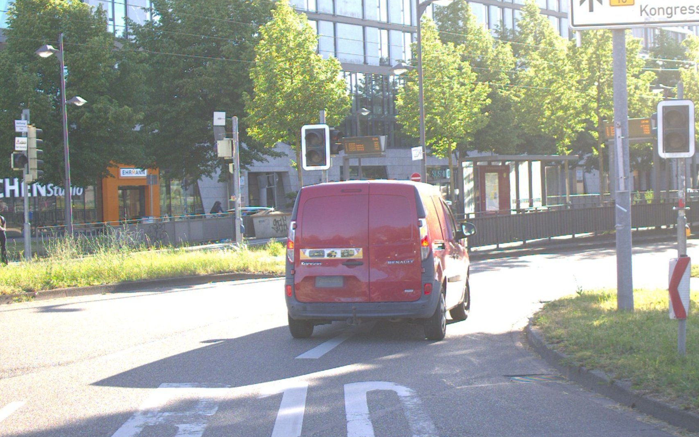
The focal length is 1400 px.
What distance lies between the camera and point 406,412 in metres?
10.5

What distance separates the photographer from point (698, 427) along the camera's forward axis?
9171 millimetres

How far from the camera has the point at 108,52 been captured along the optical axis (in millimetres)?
54067

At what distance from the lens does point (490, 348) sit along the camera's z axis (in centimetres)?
1485

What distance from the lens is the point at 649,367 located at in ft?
37.0

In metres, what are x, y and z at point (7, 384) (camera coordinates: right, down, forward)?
(-2.98, 1.44, 12.21)

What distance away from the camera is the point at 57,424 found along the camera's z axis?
988cm

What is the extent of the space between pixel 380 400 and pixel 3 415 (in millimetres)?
2907

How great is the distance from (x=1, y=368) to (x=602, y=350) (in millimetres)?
5695

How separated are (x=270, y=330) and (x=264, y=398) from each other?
5.60m

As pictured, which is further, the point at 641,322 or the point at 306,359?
the point at 641,322

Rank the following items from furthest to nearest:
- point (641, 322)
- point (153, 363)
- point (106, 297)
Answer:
point (106, 297), point (641, 322), point (153, 363)

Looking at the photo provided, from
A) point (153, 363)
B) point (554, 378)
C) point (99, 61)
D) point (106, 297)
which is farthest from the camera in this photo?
point (99, 61)

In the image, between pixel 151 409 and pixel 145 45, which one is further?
pixel 145 45

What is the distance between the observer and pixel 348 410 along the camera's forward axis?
413 inches

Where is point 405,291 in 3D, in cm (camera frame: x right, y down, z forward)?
(59, 76, 1469)

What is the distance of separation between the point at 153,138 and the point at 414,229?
4958 centimetres

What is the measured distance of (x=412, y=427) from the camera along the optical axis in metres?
9.70

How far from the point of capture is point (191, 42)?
60736mm

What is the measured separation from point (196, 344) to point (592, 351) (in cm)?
466

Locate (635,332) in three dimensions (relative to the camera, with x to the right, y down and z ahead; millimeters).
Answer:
(2809, 1114, 13812)

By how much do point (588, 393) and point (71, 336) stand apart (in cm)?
702
